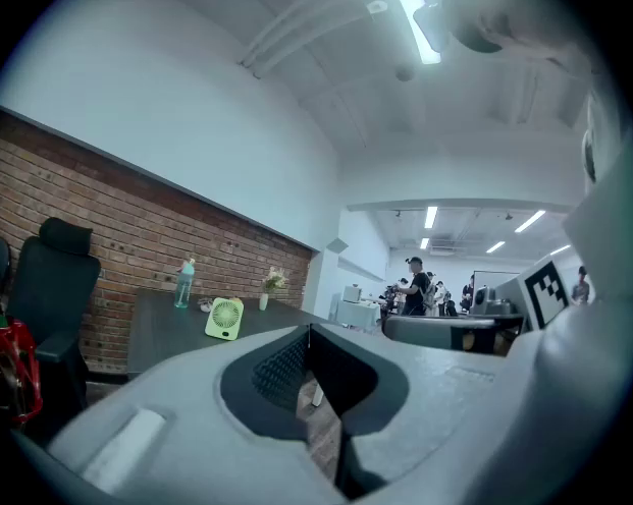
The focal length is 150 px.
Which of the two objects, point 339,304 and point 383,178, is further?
point 339,304

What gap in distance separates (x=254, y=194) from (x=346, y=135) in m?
1.821

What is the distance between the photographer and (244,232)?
1.266m

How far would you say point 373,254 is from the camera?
162.80 inches

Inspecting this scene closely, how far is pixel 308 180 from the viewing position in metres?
1.735

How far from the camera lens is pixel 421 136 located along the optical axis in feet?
5.496

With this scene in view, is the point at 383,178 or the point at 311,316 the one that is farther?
the point at 383,178

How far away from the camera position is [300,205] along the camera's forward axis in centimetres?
164.4

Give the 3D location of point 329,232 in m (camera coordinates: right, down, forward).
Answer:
(0.174, -0.262, 2.004)

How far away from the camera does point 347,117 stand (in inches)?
66.05

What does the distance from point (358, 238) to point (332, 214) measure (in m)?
1.263

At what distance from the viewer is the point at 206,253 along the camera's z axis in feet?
3.298

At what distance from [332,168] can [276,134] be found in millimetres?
1133

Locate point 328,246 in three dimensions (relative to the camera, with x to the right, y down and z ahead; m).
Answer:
(0.162, -0.075, 2.030)

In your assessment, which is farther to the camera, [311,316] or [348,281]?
[348,281]

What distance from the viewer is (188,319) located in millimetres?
567

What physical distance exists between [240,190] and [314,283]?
4.535 ft
